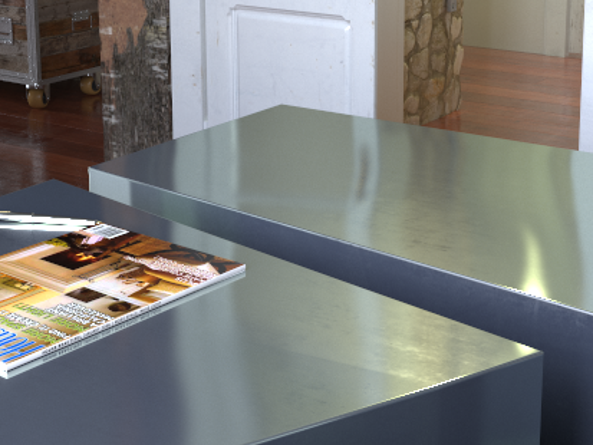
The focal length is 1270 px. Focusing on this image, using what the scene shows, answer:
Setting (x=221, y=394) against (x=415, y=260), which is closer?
(x=221, y=394)

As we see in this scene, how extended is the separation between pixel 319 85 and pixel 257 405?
212cm

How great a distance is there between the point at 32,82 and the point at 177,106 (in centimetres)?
150

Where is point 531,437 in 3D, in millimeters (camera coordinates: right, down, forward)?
(206, 186, 1145)

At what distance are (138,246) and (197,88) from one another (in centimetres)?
196

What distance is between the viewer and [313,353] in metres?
1.12

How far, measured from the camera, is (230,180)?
1.62 m

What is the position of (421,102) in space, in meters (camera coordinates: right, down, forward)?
(0.45, -0.43, 4.52)

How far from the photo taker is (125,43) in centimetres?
343

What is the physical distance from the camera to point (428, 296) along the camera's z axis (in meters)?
1.34

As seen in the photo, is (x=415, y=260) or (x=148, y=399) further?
(x=415, y=260)

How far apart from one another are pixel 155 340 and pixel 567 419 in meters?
0.41

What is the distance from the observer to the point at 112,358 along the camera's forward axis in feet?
3.67

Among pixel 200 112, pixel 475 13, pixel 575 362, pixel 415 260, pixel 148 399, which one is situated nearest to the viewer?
pixel 148 399

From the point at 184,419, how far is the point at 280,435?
78mm

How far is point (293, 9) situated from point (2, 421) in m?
2.17

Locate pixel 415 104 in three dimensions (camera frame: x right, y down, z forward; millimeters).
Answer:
(421, -418, 4473)

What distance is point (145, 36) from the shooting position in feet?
11.1

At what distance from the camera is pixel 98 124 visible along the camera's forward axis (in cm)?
459

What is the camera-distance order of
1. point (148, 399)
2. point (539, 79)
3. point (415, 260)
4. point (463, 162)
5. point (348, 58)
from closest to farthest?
1. point (148, 399)
2. point (415, 260)
3. point (463, 162)
4. point (348, 58)
5. point (539, 79)

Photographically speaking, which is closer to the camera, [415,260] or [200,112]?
[415,260]

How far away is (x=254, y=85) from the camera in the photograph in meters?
3.21

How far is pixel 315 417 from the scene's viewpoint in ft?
3.33
